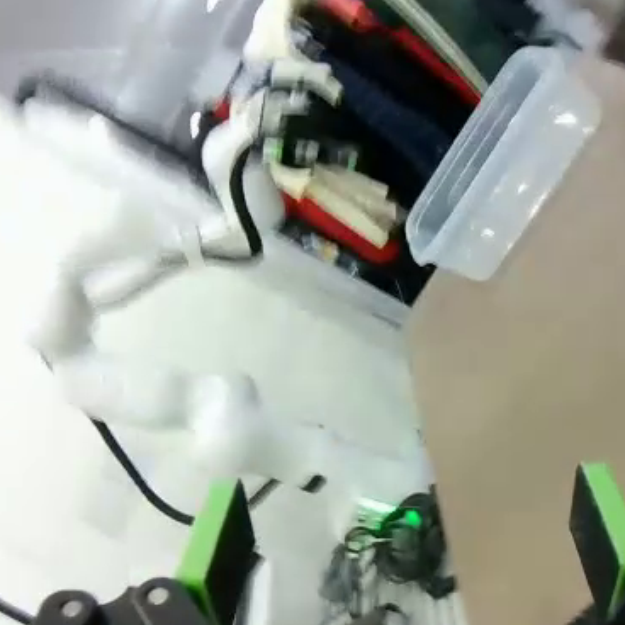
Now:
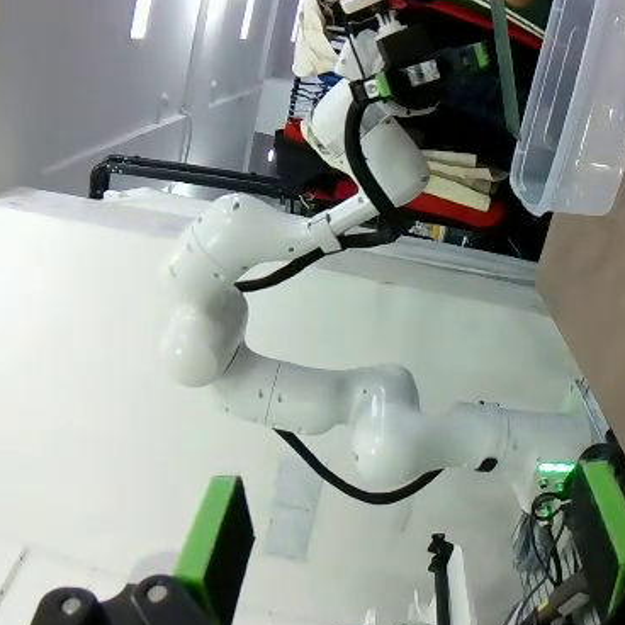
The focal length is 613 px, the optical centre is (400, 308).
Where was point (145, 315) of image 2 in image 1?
[27, 246]
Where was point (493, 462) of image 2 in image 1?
[322, 483]
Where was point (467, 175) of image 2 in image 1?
[374, 206]
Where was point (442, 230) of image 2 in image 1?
[334, 253]
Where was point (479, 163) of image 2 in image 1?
[389, 197]
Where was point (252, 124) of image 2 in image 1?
[188, 92]
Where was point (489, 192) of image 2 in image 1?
[389, 229]
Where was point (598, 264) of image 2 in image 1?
[465, 325]
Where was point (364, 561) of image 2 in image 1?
[173, 548]
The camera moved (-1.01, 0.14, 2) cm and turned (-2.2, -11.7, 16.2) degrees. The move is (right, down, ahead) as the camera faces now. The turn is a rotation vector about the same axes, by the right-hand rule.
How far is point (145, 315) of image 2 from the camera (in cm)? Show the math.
In image 1: (27, 246)
Lens distortion: too large to triangulate
Estimated depth ≈ 206.3 cm
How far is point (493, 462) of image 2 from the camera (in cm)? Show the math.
In image 1: (322, 483)
Lens distortion: small
Without the rotation = (322, 483) rotated by (2.2, 11.7, -16.2) degrees = (494, 456)
Parallax in y = 456 − 462 = -6 px, too small to triangulate
Estimated depth ≈ 98.3 cm
